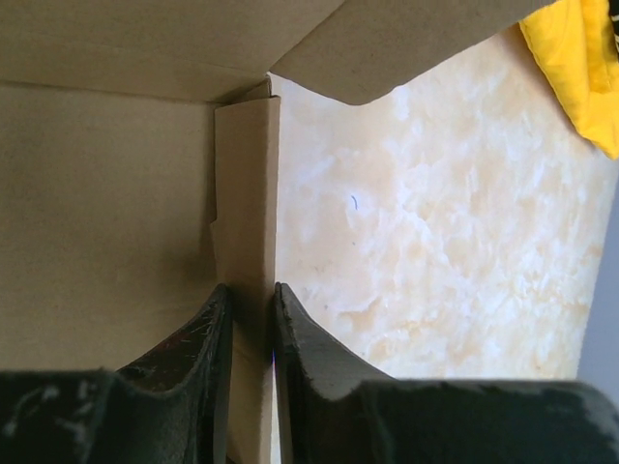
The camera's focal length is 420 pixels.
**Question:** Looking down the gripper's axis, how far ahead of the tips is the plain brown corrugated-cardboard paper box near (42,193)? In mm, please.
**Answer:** Roughly 8 millimetres.

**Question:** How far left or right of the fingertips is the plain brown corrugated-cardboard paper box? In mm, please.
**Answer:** 62 millimetres left.

